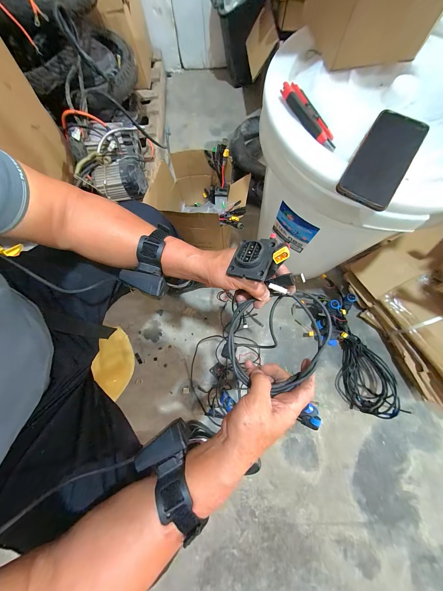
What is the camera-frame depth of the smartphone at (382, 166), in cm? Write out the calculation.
Opposite edges: (405, 116), (358, 202)
True size parallel to the image plane: about 14.8 cm
Size in the image = sqrt((405 - 358)^2 + (202 - 116)^2) = 98 px
Focal length: about 200 px
Distance = focal length * true size / size in the image = 200 * 14.8 / 98 = 30.2 cm
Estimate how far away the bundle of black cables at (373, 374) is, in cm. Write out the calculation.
Opposite edges: (340, 340), (396, 417)
True size parallel to the image plane: about 32.8 cm
Size in the image = sqrt((396 - 340)^2 + (417 - 340)^2) = 95 px
Distance = focal length * true size / size in the image = 200 * 32.8 / 95 = 69.1 cm
